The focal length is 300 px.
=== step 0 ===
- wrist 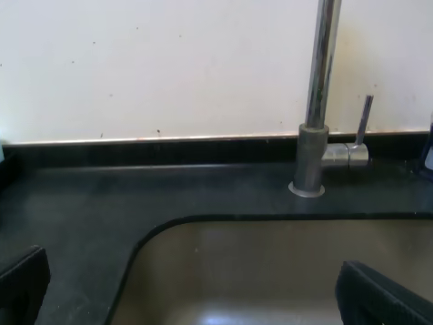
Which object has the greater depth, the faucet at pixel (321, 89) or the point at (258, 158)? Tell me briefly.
the point at (258, 158)
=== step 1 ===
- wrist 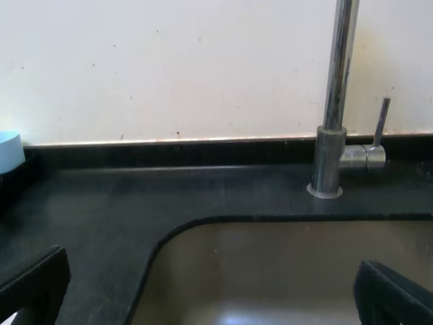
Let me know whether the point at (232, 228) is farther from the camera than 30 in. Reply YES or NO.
NO
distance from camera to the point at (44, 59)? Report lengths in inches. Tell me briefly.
That's 18.4 in.
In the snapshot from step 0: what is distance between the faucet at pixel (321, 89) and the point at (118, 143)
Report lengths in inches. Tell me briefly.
Estimated: 12.6 in.
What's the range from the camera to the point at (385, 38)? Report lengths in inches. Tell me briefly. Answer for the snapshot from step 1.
Maybe 17.1 in.
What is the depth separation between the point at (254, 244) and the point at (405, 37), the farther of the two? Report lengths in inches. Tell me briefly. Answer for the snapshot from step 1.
The point at (405, 37) is farther by 2.9 in.
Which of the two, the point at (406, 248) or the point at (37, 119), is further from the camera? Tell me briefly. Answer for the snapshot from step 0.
That would be the point at (37, 119).
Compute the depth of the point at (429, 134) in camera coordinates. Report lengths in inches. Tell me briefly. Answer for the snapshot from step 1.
Close to 18.6 in.
